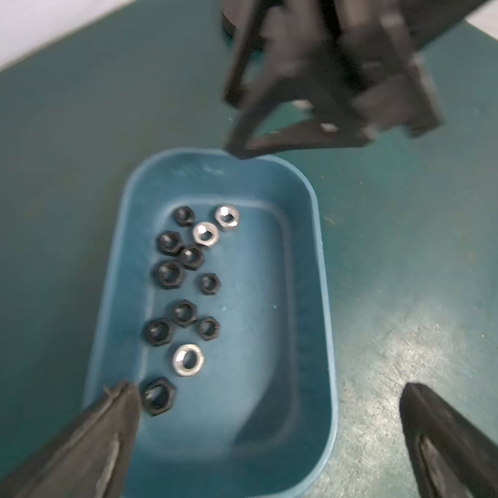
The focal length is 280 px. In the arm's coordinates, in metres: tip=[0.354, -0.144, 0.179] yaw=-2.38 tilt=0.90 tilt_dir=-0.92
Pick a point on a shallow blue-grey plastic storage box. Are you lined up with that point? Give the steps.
Shallow blue-grey plastic storage box: pixel (242, 438)
Where the gripper would land, going straight down: (243, 385)
Error right in the picture ≈ 0.000 m
Error up in the picture ≈ -0.036 m
Picture right, in the arm's axes = (cos(yaw), sin(yaw)) = (cos(-2.38), sin(-2.38)) = (-0.724, -0.690)
Picture up, in the arm's axes = (-sin(yaw), cos(yaw)) = (0.690, -0.724)
Move = error right × picture right + error up × picture up = 0.000 × (-0.724, -0.690) + (-0.036) × (0.690, -0.724) = (-0.025, 0.026) m
New position = tip + move = (0.354, -0.144) + (-0.025, 0.026) = (0.329, -0.118) m
Distance to move = √((-0.025)² + 0.026²) = 0.036 m
Lined up (within 0.02 m)? 0.036 ≥ 0.02, so no
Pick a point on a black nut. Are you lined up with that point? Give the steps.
Black nut: pixel (159, 391)
Where the gripper would land, going straight down: (243, 385)
Error right in the picture ≈ -0.069 m
Error up in the picture ≈ -0.004 m
Picture right, in the arm's axes = (cos(yaw), sin(yaw)) = (cos(-2.38), sin(-2.38)) = (-0.724, -0.690)
Picture up, in the arm's axes = (-sin(yaw), cos(yaw)) = (0.690, -0.724)
Move = error right × picture right + error up × picture up = -0.069 × (-0.724, -0.690) + (-0.004) × (0.690, -0.724) = (0.047, 0.051) m
New position = tip + move = (0.354, -0.144) + (0.047, 0.051) = (0.401, -0.093) m
Distance to move = √(0.047² + 0.051²) = 0.069 m
Lined up (within 0.02 m)? 0.069 ≥ 0.02, so no
